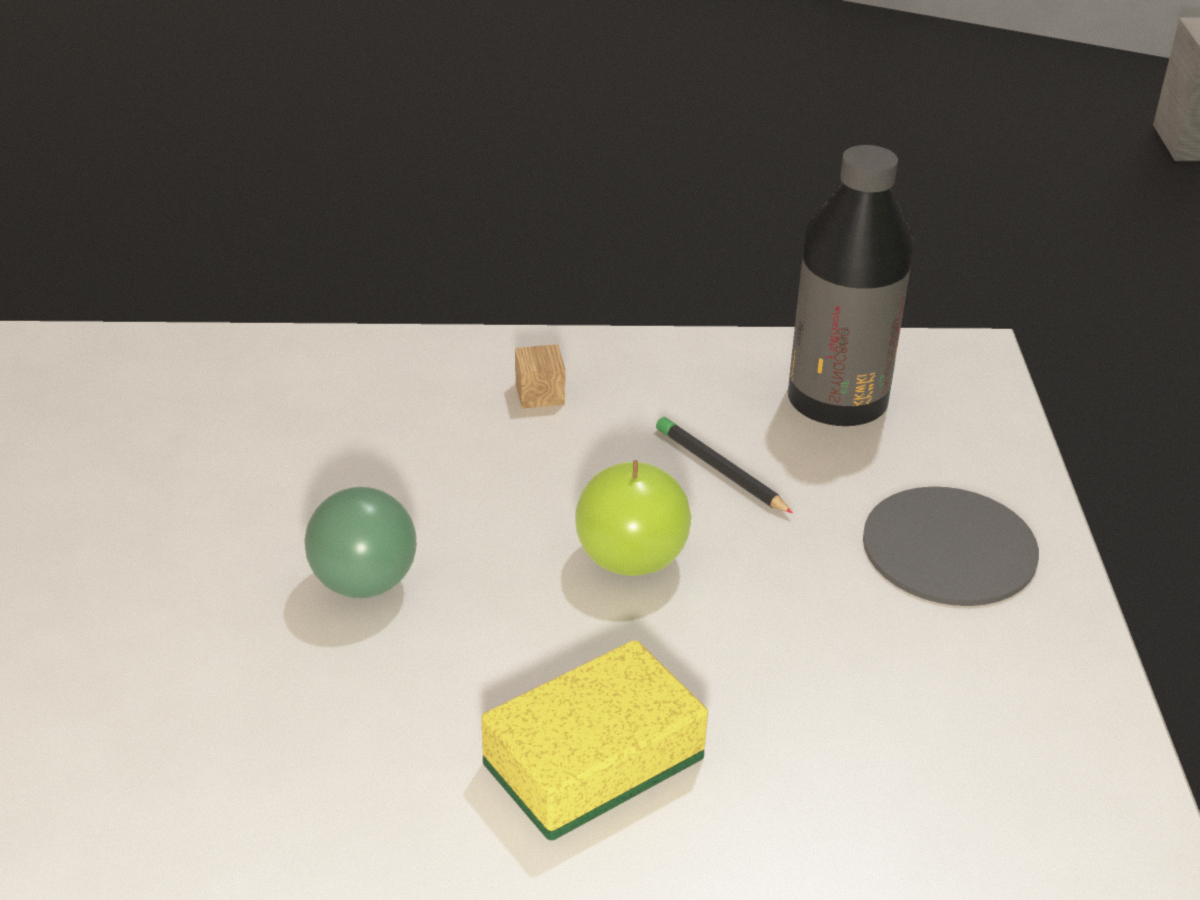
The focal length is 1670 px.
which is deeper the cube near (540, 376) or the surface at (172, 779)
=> the cube near (540, 376)
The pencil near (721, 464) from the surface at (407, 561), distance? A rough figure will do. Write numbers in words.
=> twenty centimetres
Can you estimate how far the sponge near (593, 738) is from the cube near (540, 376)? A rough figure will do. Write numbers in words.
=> thirty centimetres
